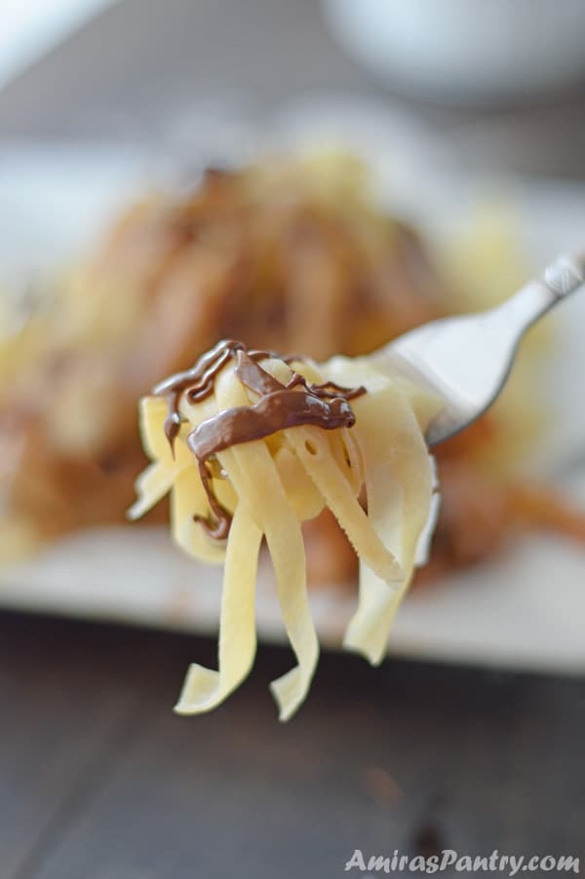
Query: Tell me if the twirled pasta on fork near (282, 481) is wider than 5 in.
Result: no
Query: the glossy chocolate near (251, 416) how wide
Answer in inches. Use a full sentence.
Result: The glossy chocolate near (251, 416) has a width of 1.5 in.
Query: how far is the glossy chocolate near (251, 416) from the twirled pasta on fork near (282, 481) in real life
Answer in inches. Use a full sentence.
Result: distance from the twirled pasta on fork near (282, 481) to the glossy chocolate near (251, 416) is roughly 0.7 in
